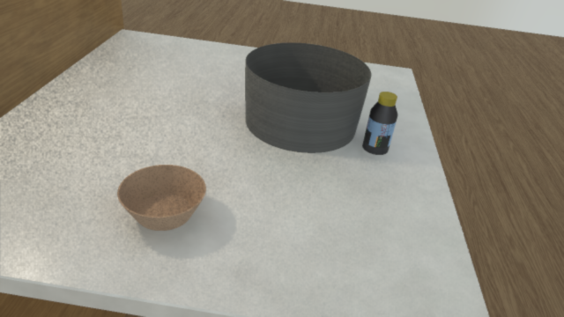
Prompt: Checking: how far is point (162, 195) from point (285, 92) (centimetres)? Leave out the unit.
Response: 24.7

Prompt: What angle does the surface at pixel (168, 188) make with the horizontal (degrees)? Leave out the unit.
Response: 63

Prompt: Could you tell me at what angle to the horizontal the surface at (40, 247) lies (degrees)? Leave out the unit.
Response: 0

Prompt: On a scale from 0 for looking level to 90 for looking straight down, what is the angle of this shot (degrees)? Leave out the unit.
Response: 34

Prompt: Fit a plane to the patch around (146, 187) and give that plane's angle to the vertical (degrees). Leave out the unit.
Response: 27

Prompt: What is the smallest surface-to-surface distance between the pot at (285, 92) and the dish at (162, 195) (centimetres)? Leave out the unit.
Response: 18.1

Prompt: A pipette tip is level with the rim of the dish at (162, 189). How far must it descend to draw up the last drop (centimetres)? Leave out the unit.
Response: 3.7

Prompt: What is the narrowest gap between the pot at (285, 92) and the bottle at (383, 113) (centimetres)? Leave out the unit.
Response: 1.7

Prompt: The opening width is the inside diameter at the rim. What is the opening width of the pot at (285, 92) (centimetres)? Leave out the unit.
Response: 22.1

